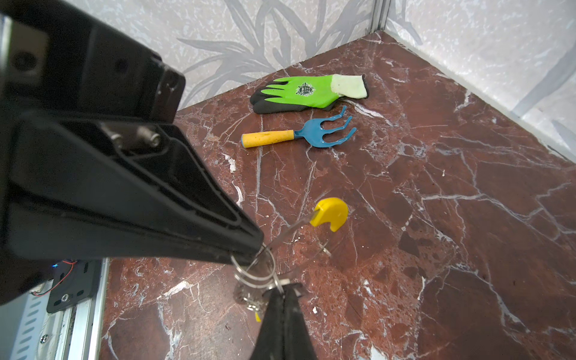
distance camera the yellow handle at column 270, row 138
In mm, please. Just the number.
388
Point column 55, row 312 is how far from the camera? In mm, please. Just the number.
302
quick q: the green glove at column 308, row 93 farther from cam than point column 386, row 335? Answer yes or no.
yes
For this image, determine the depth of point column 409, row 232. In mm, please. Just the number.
281
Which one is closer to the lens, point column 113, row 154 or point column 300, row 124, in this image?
point column 113, row 154
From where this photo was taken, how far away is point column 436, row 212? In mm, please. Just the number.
287
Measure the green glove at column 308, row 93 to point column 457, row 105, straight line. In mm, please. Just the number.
277
